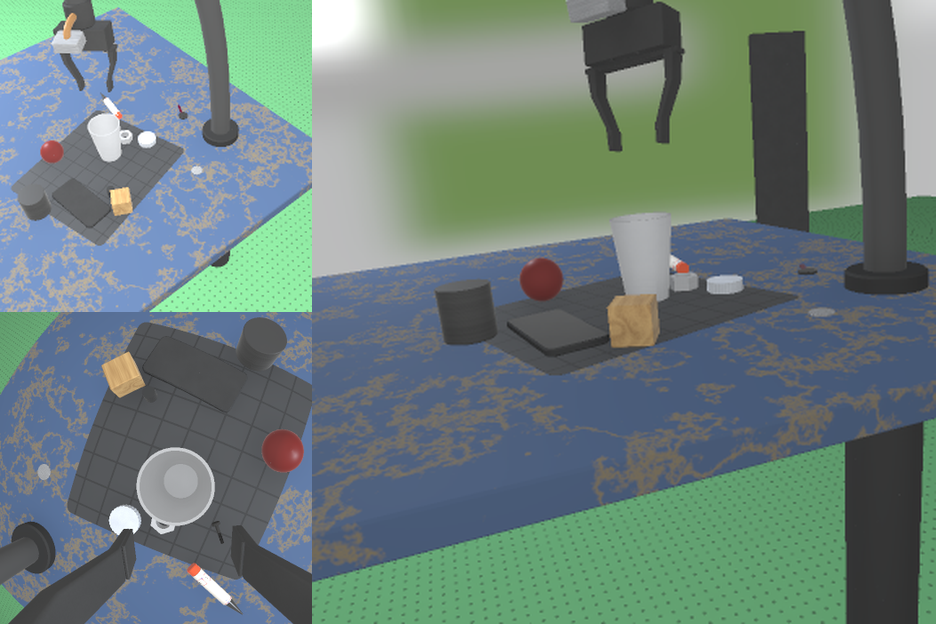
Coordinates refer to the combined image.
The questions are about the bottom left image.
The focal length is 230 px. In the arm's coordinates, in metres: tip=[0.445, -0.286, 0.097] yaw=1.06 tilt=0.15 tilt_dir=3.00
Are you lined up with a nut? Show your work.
Nut: at (161, 527)
Going straight down, the gripper lands at: (187, 510)
Gap right in the picture ≈ -0.039 m
Gap up in the picture ≈ -0.033 m
Picture right, in the arm's axes = (cos(yaw), sin(yaw)) = (cos(1.06), sin(1.06)) = (0.489, 0.872)
Picture up, in the arm's axes = (-sin(yaw), cos(yaw)) = (-0.872, 0.489)
Move = gap right * picture right + gap up * picture up = -0.039 * (0.489, 0.872) + (-0.033) * (-0.872, 0.489) = (0.010, -0.050) m
Goal = tip + move = (0.445, -0.286) + (0.010, -0.050) = (0.455, -0.336) m
Distance to move = sqrt(0.010^2 + (-0.050)^2) = 0.051 m
Lined up (within 0.02 m)? 0.051 >= 0.02, so no
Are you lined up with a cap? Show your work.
Cap: at (124, 519)
Going straight down, the gripper lands at: (187, 510)
Gap right in the picture ≈ -0.089 m
Gap up in the picture ≈ -0.021 m
Picture right, in the arm's axes = (cos(yaw), sin(yaw)) = (cos(1.06), sin(1.06)) = (0.489, 0.872)
Picture up, in the arm's axes = (-sin(yaw), cos(yaw)) = (-0.872, 0.489)
Move = gap right * picture right + gap up * picture up = -0.089 * (0.489, 0.872) + (-0.021) * (-0.872, 0.489) = (-0.025, -0.088) m
Goal = tip + move = (0.445, -0.286) + (-0.025, -0.088) = (0.420, -0.374) m
Distance to move = sqrt((-0.025)^2 + (-0.088)^2) = 0.091 m
Lined up (within 0.02 m)? 0.091 >= 0.02, so no
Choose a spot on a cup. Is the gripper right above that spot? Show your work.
Cup: at (175, 486)
Going straight down, the gripper lands at: (187, 510)
Gap right in the picture ≈ -0.018 m
Gap up in the picture ≈ 0.022 m
Picture right, in the arm's axes = (cos(yaw), sin(yaw)) = (cos(1.06), sin(1.06)) = (0.489, 0.872)
Picture up, in the arm's axes = (-sin(yaw), cos(yaw)) = (-0.872, 0.489)
Move = gap right * picture right + gap up * picture up = -0.018 * (0.489, 0.872) + 0.022 * (-0.872, 0.489) = (-0.028, -0.005) m
Goal = tip + move = (0.445, -0.286) + (-0.028, -0.005) = (0.417, -0.291) m
Distance to move = sqrt((-0.028)^2 + (-0.005)^2) = 0.028 m
Lined up (within 0.02 m)? 0.028 >= 0.02, so no
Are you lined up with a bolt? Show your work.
Bolt: at (216, 525)
Going straight down, the gripper lands at: (187, 510)
Gap right in the picture ≈ 0.037 m
Gap up in the picture ≈ -0.032 m
Picture right, in the arm's axes = (cos(yaw), sin(yaw)) = (cos(1.06), sin(1.06)) = (0.489, 0.872)
Picture up, in the arm's axes = (-sin(yaw), cos(yaw)) = (-0.872, 0.489)
Move = gap right * picture right + gap up * picture up = 0.037 * (0.489, 0.872) + (-0.032) * (-0.872, 0.489) = (0.046, 0.017) m
Goal = tip + move = (0.445, -0.286) + (0.046, 0.017) = (0.491, -0.269) m
Distance to move = sqrt(0.046^2 + 0.017^2) = 0.049 m
Lined up (within 0.02 m)? 0.049 >= 0.02, so no
